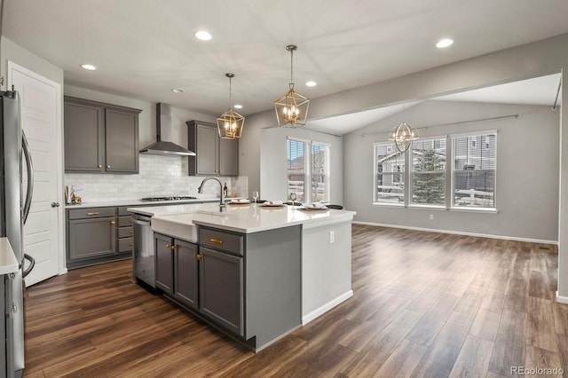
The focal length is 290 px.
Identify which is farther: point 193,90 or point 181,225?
point 193,90

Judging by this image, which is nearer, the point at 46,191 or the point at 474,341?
the point at 474,341

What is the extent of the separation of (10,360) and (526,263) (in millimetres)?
5788

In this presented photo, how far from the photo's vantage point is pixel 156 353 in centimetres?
209

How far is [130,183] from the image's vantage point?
17.1 ft

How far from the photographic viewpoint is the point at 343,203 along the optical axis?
29.7 feet

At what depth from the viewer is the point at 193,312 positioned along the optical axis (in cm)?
268

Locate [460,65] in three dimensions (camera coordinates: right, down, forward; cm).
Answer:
(219, -154, 361)

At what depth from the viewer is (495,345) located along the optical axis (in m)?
2.20

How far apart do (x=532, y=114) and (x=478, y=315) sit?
5194 mm

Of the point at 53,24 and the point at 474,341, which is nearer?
the point at 474,341

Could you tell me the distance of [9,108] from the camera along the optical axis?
1.58m

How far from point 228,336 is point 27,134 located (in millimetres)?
3238

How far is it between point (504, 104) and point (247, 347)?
6.99 metres

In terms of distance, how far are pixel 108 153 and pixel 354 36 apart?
4.01 metres

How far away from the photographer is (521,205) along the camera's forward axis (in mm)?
6047

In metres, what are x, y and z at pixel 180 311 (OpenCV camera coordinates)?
(-0.99, 1.17, 2.79)

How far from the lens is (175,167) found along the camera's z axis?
5.88 m

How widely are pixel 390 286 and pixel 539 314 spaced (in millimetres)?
1347

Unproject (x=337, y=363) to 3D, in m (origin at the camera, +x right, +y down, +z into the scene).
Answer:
(0.37, 1.19, 1.99)

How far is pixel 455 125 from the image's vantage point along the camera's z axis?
6.80m

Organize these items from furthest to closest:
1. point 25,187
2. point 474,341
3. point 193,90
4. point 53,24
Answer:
point 193,90
point 25,187
point 53,24
point 474,341

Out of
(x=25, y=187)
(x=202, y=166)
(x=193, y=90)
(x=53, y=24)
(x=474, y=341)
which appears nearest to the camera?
(x=474, y=341)
